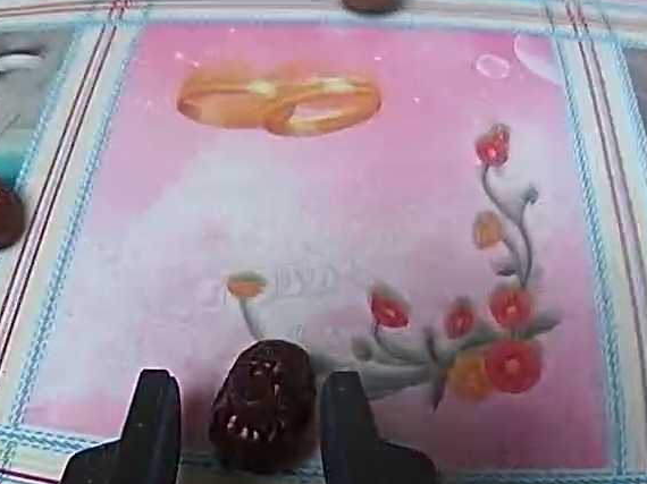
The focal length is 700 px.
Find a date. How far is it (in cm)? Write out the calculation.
Location: (259, 406)
Edge pixels: (257, 473), (268, 340)
Apparent size = sqrt((268 - 257)^2 + (473 - 340)^2) = 133 px
Actual size ≈ 2.5 cm
Distance from the camera = focal length * actual size / apparent size = 700 * 2.5 / 133 = 13.2 cm
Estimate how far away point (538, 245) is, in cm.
15.2
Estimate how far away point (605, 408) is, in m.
0.13
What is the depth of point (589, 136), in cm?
17.0
